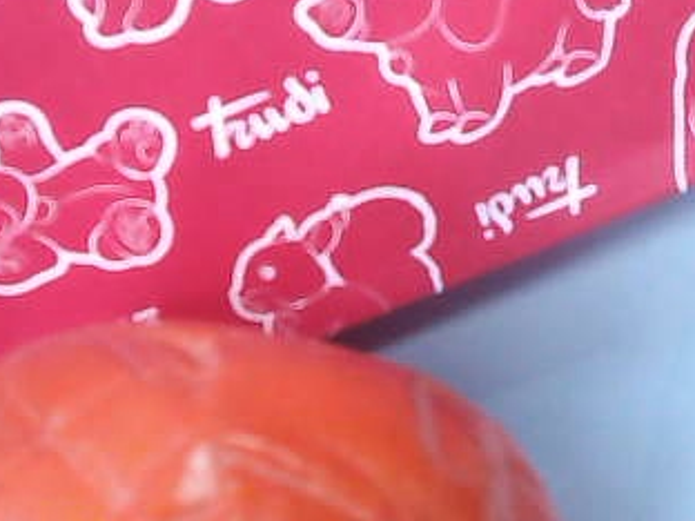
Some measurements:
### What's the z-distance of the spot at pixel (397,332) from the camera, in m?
0.149 m

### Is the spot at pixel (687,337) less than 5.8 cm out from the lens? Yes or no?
no

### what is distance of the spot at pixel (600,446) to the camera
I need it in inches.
5.3 in

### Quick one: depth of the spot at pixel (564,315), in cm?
14.5 cm

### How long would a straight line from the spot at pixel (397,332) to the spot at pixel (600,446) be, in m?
0.032 m

